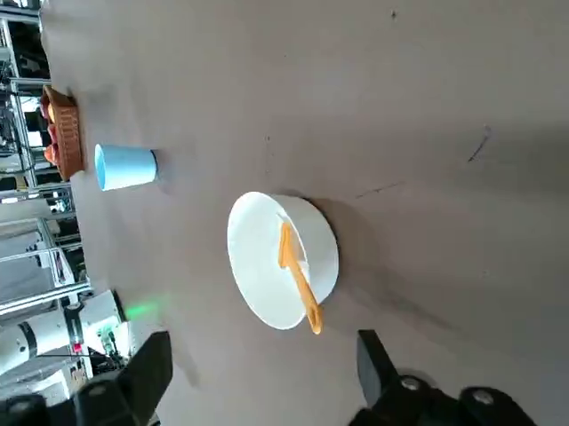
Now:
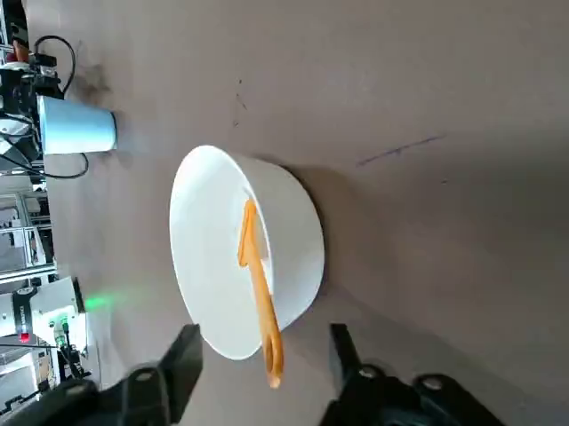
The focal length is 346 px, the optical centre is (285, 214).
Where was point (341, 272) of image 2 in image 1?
[350, 266]
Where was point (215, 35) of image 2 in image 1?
[245, 103]
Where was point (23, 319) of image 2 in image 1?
[75, 331]
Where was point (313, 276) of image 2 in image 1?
[332, 271]
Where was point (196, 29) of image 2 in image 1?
[229, 96]
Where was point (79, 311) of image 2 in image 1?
[122, 320]
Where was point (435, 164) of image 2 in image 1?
[399, 198]
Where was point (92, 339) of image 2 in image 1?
[134, 345]
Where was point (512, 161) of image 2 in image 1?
[438, 198]
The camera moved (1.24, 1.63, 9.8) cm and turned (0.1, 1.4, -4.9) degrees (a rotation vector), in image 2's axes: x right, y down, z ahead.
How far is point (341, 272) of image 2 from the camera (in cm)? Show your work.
Same point in image 1: (350, 266)
Lens distortion: small
Without the rotation = (350, 266) rotated by (-0.1, -1.4, 4.9) degrees = (337, 271)
Parallax in x = 337 - 341 = -4 px, too small to triangulate
Estimated depth ≈ 18.3 cm
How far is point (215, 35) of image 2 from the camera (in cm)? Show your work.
Same point in image 1: (245, 103)
Lens distortion: small
Without the rotation = (245, 103) rotated by (-0.1, -1.4, 4.9) degrees = (246, 100)
Parallax in y = 100 - 35 = 65 px
Pixels from centre = 100 - 214 = -114 px
Depth = (focal length × move down - pixels from centre × move ahead) / parallax = (346 × 1.63 - (-114) × 9.8) / 65 = (563.98 - (-1117.2)) / 65 = 1681.18 / 65 = 25.9 cm
